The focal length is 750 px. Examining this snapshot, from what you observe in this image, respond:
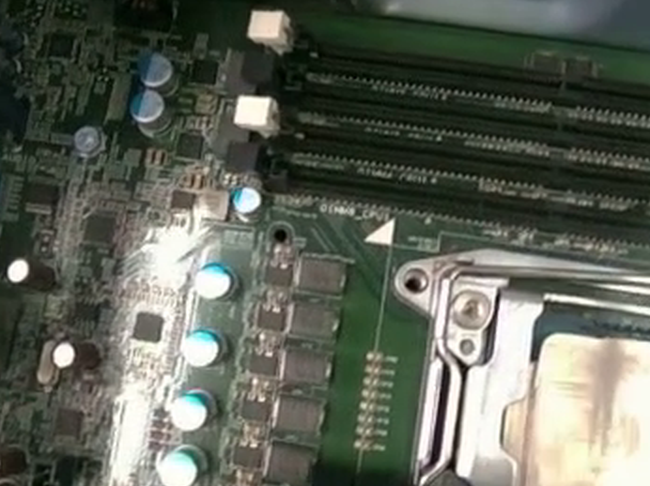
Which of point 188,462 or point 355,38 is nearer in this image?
point 188,462

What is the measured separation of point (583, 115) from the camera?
175 mm

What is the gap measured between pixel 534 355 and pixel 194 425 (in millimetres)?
75

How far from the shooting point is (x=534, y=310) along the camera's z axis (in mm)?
164

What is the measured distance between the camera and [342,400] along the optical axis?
0.550 ft

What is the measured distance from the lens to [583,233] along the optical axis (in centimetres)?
17.1

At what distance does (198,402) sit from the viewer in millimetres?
160

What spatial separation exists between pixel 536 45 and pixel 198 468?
12.4 centimetres

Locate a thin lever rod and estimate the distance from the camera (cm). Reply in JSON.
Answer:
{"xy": [590, 276], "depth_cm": 16.8}

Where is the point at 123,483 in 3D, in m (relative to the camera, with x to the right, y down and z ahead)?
(-0.045, 0.054, 0.167)

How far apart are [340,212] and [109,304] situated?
5.8cm

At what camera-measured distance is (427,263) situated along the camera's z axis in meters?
0.171

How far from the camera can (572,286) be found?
6.60 inches

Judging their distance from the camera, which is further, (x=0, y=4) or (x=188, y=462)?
(x=0, y=4)

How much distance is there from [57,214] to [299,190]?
0.191 ft

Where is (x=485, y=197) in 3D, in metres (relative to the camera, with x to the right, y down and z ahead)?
(0.037, -0.010, 0.172)

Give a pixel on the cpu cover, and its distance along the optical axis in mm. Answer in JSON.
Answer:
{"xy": [468, 402], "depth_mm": 162}

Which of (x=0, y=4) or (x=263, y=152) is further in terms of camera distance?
(x=0, y=4)

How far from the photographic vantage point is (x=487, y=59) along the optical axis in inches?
7.02
